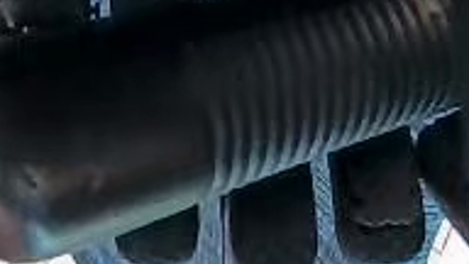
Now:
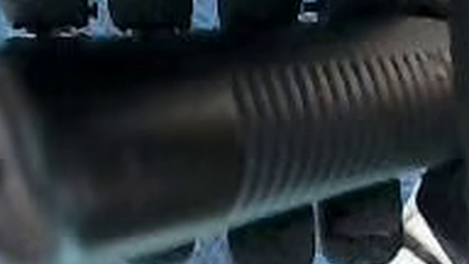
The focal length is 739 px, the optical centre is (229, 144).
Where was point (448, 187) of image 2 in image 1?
on the gripper
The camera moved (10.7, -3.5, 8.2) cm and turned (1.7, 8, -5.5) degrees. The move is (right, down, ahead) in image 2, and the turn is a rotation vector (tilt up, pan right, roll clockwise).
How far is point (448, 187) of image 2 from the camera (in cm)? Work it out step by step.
Match in image 1: it moves with the camera, so can't triangulate
Estimated depth ≈ 11.1 cm
